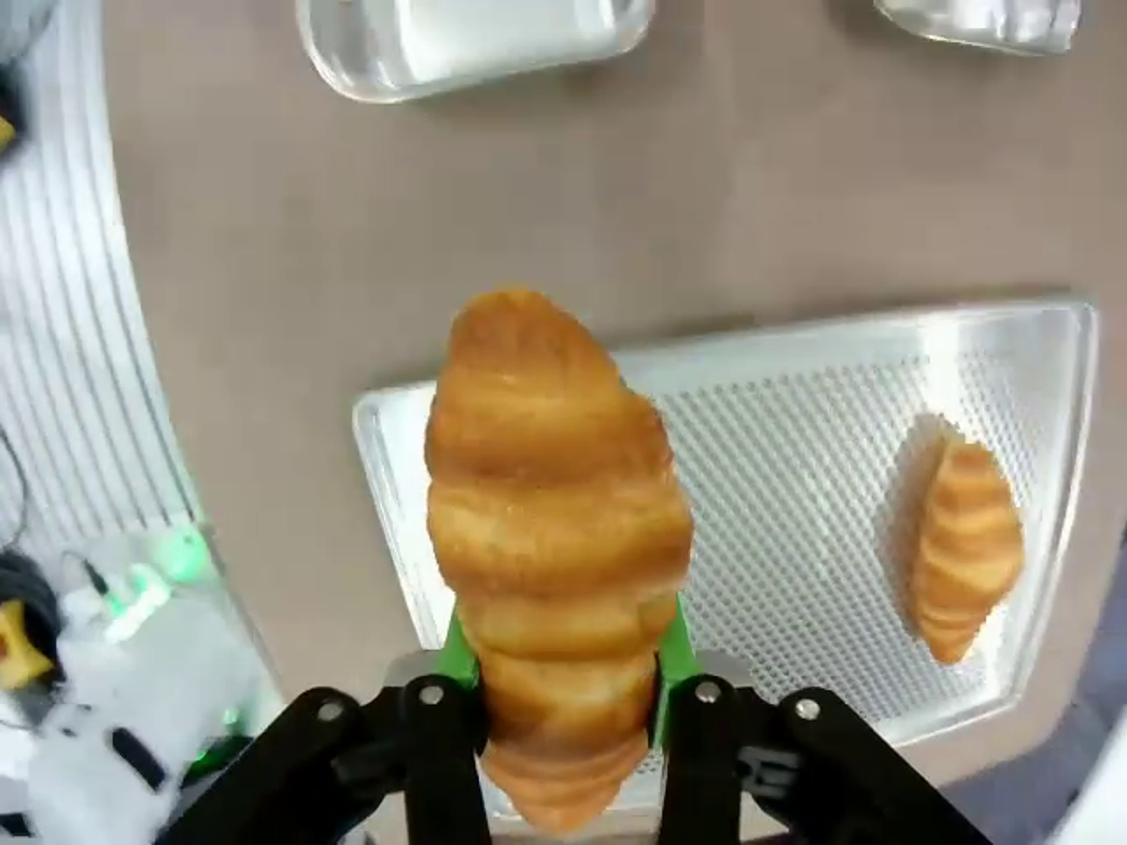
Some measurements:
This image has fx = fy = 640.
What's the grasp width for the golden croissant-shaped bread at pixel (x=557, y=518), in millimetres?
43 millimetres

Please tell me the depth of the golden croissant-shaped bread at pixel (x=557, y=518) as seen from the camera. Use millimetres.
100 millimetres

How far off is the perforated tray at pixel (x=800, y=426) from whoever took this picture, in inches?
11.8 inches

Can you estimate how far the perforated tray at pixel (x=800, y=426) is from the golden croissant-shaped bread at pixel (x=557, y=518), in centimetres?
23.2 centimetres

